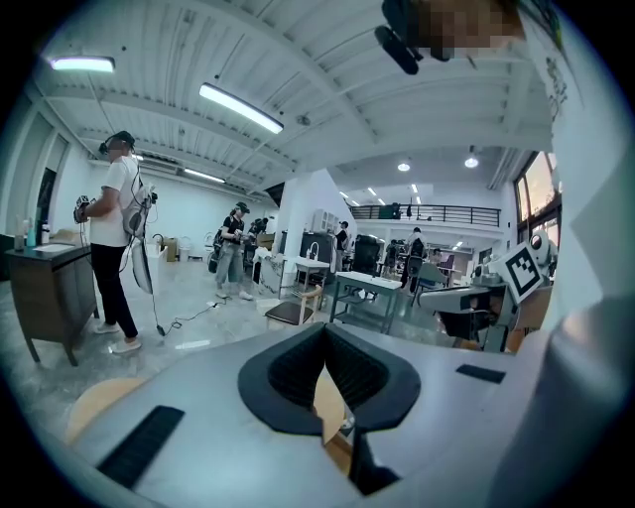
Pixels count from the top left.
Query: Depth to the spot at (295, 218), please. Tell me briefly.
Result: Roughly 9.6 ft.
Query: What's the distance from my viewpoint to the spot at (233, 221)? Tell me briefly.
Result: Maybe 7.1 ft.
Query: checking depth order, the spot at (276, 257) or the spot at (326, 309) nearer the camera? Tell me briefly.
Result: Going with the spot at (326, 309).
Query: Checking: how far is the spot at (436, 284) from my camera right now? Tell me briefly.
Result: Its depth is about 6.6 ft.
Query: For the log: distance between the spot at (295, 218) and the spot at (274, 288)? Tell me briefly.
Result: They're about 4.7 ft apart.
Query: Report the depth value at the spot at (274, 288). Tell me briefly.
Result: Its depth is about 9.2 ft.
Query: Would the spot at (250, 155) be more than 7 ft from the camera in this shot? (yes/no)
Result: Yes
